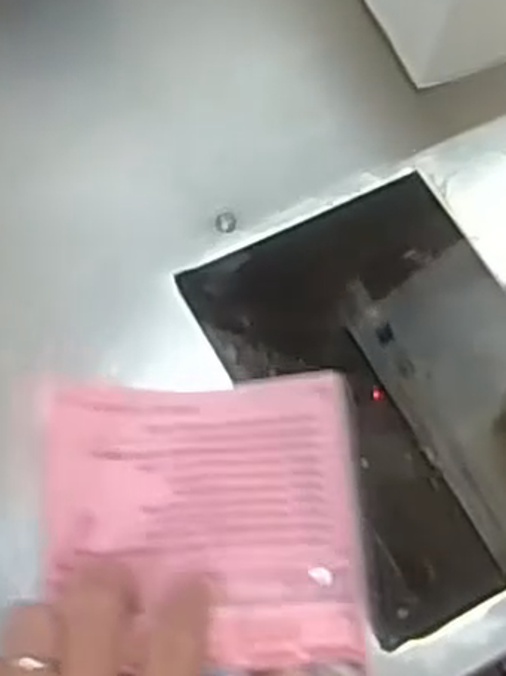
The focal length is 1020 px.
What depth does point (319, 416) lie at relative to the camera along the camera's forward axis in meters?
0.41

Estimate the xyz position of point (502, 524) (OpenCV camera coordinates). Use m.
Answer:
(0.134, 0.100, 0.561)

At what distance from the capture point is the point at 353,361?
59.6cm

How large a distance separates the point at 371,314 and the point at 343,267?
3.3cm

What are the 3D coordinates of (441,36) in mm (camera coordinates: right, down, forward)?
(83, -133, 449)

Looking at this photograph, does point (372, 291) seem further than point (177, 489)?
Yes

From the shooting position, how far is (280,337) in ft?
1.94

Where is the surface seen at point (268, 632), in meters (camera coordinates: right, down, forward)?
(0.005, 0.105, 0.372)

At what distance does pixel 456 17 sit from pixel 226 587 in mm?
256

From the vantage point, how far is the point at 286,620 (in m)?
0.37

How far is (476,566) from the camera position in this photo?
21.77 inches

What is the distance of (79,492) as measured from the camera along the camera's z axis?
39.0 centimetres

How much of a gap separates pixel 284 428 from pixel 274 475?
0.063 ft

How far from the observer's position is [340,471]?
15.65 inches

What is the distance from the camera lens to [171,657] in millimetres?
330

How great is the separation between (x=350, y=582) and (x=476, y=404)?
22.7cm

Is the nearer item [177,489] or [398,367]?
[177,489]

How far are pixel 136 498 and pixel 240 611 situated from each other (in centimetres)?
5.8

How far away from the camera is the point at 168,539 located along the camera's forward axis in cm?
39.0

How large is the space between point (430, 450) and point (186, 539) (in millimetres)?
233
